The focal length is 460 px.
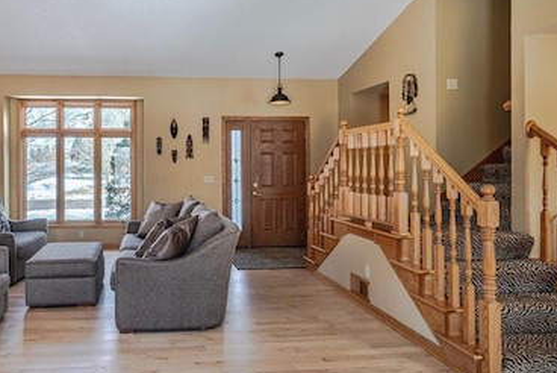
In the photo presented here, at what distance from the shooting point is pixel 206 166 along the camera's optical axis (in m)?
7.05

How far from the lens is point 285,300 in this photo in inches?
184

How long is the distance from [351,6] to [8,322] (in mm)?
4893

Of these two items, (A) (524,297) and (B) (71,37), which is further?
(B) (71,37)

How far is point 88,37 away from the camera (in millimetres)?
5406

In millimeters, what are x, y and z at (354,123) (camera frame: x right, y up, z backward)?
(1122, 973, -7219)

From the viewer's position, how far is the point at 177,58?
626cm

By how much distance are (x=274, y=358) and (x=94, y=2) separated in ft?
13.3

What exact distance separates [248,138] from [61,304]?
4.00 meters

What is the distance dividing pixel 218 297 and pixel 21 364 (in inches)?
60.2

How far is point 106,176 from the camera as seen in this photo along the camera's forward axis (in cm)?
697

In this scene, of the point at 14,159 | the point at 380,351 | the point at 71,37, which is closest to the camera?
the point at 380,351

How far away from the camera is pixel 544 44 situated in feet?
14.1

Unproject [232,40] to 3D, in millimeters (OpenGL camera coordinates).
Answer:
(-623, 1939, -5939)

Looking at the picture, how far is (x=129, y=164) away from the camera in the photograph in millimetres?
7050

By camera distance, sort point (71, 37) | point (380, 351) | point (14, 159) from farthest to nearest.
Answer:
point (14, 159) > point (71, 37) > point (380, 351)

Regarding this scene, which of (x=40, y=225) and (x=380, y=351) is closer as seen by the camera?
(x=380, y=351)

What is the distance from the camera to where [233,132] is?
284 inches

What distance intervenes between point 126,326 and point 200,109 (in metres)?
4.07

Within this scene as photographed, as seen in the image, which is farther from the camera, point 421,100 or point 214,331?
point 421,100

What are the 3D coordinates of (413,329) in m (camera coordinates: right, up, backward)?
(1.00, -1.08, -3.78)

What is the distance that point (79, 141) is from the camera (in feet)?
22.5

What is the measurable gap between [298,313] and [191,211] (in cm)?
151
